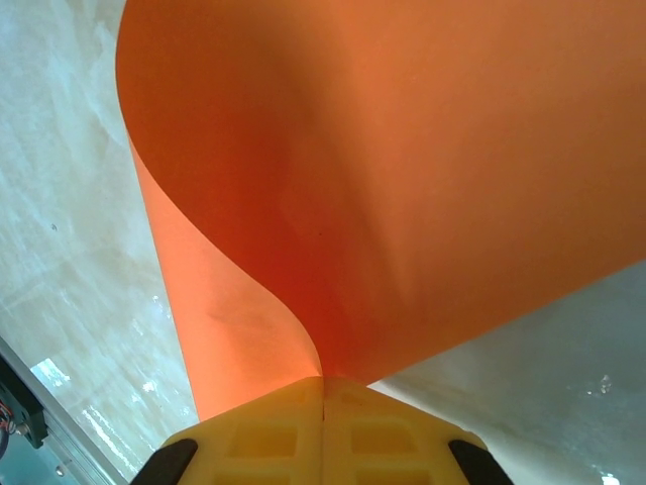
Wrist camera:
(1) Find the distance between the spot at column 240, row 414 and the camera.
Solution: About 2.8 inches.
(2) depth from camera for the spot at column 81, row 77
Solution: About 4.8 inches.
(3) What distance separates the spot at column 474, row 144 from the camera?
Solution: About 2.6 inches.
